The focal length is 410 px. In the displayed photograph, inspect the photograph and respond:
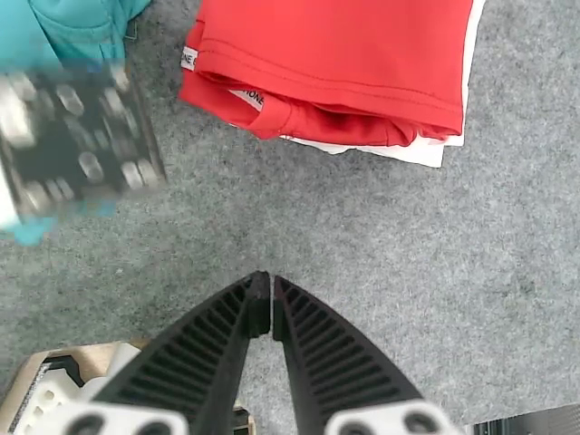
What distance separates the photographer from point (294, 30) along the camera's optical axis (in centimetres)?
20.3

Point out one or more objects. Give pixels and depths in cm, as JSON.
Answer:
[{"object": "white shirt", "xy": [426, 154], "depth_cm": 26.4}]

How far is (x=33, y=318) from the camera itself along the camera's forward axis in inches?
9.02

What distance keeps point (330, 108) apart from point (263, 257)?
100mm

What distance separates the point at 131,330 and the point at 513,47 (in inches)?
12.01

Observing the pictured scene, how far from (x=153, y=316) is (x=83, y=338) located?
0.04m

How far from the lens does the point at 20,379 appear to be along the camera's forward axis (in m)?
0.23

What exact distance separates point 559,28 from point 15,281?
38.0 centimetres

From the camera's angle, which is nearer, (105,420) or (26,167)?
(105,420)

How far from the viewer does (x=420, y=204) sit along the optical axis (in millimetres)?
274

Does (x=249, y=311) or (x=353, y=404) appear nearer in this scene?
(x=353, y=404)

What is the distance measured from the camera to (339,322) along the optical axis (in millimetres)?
106

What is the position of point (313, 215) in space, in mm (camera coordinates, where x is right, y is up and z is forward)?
(17, 0, 259)

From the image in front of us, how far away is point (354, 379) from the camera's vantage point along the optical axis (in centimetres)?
8.7

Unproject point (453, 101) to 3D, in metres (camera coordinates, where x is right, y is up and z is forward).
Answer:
(0.085, 0.058, 0.211)

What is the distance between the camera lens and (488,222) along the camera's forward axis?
11.26 inches

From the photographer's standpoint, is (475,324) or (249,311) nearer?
(249,311)

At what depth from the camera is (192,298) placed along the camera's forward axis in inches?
9.72
